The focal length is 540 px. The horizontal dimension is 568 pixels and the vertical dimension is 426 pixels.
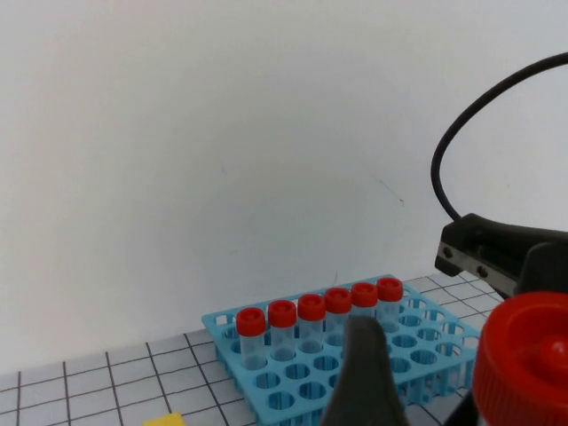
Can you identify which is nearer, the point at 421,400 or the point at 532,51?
the point at 421,400

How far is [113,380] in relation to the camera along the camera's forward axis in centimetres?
63.6

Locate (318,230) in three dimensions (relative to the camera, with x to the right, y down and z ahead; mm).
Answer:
(47, 16, 747)

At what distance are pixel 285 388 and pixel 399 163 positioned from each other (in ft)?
1.236

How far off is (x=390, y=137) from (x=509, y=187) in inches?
9.86

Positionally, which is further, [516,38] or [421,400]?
[516,38]

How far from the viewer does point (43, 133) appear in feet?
1.879

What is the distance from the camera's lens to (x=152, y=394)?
0.610 meters

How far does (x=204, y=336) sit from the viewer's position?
2.375 ft

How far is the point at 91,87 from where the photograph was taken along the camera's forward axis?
576 millimetres

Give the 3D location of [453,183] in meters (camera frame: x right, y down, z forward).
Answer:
(0.254, -0.053, 0.812)

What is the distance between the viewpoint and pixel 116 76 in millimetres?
583

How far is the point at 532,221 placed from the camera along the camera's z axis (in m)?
0.910

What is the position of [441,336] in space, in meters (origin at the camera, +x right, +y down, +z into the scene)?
(0.174, 0.131, 0.603)

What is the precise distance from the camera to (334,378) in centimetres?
54.2

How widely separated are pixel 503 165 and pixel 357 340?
816 mm

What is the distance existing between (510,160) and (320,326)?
0.453 meters

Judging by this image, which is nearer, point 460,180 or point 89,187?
point 89,187

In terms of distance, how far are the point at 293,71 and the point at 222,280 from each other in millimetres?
283

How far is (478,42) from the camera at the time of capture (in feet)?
2.452

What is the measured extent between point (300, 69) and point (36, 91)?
296mm
